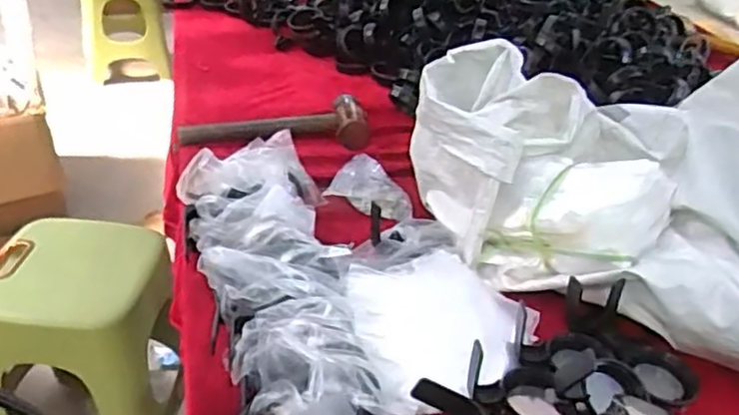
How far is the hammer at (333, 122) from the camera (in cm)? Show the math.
Edge pixels: (176, 129), (369, 134)
Real size across the line of sight: about 30.6 cm
Size in pixels = sqrt((369 - 176)^2 + (134 - 129)^2) = 193 px
Focal length: about 670 px
Distance = focal length * real size / size in pixels = 670 * 30.6 / 193 = 106.2 cm
